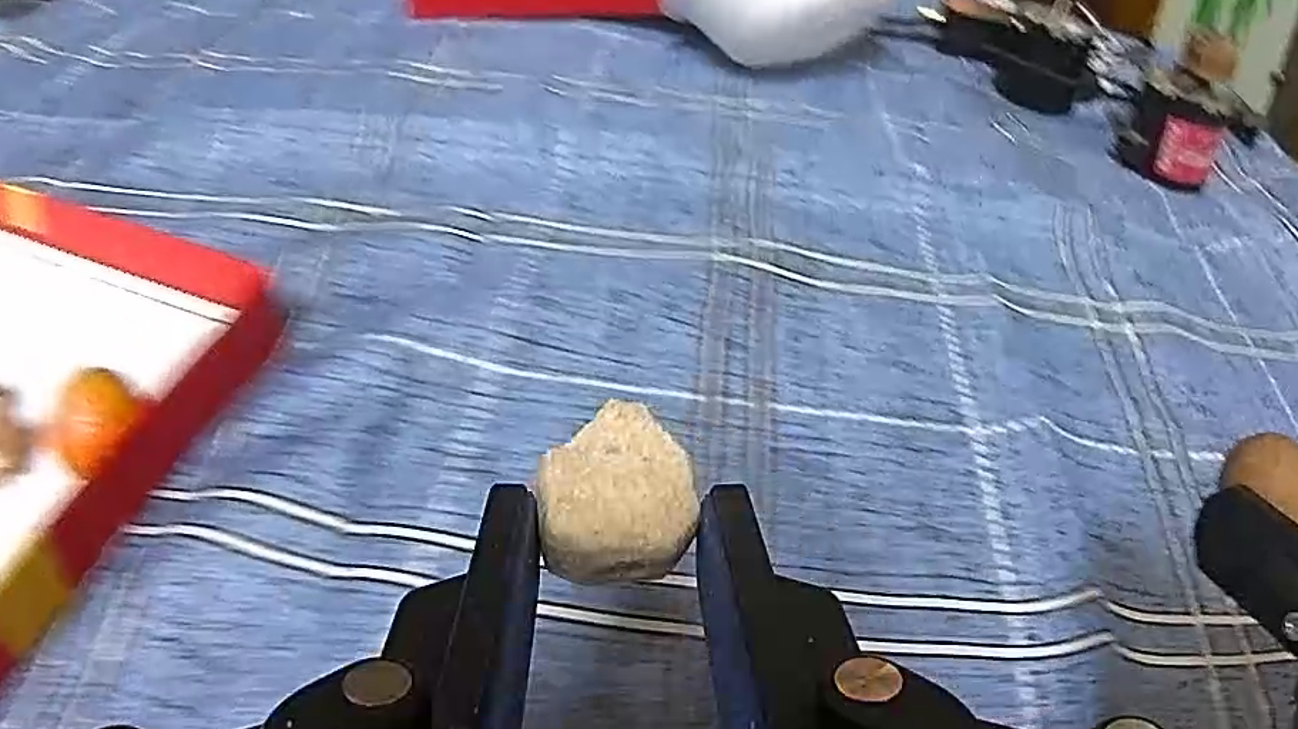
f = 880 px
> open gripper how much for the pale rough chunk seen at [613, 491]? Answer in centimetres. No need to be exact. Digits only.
2
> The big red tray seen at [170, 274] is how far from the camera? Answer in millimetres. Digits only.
278
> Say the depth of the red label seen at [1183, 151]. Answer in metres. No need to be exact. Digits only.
0.40
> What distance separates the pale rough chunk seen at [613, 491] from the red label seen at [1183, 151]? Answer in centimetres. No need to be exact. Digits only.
44
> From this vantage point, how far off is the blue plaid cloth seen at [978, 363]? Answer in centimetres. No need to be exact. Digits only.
29
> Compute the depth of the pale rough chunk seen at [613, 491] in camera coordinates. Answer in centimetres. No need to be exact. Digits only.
12
